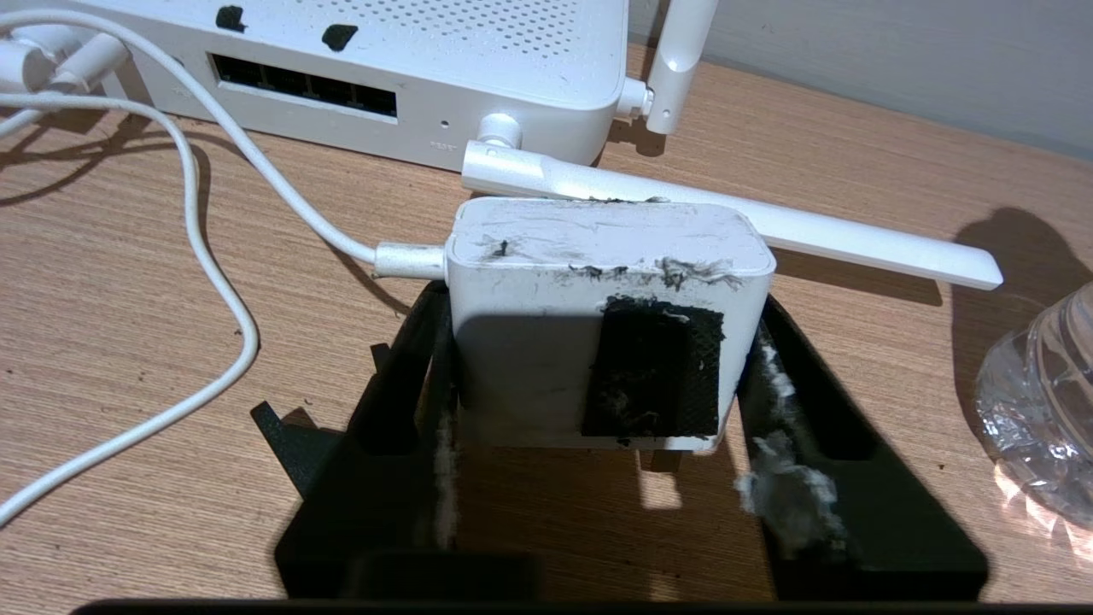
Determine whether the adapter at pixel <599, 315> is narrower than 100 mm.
Yep.

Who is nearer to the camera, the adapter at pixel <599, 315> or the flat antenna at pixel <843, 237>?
The adapter.

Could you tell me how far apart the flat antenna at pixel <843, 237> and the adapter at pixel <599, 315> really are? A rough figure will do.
10 cm.

